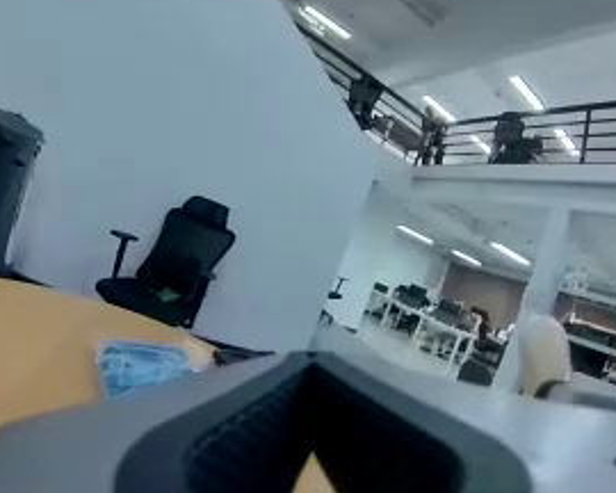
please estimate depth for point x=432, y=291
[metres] about 7.22 m
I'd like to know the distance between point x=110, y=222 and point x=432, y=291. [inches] about 260 in
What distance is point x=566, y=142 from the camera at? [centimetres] about 371 cm
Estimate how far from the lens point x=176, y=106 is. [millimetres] about 2051 mm
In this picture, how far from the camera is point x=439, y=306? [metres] about 7.08 m
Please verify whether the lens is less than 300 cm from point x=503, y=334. nope
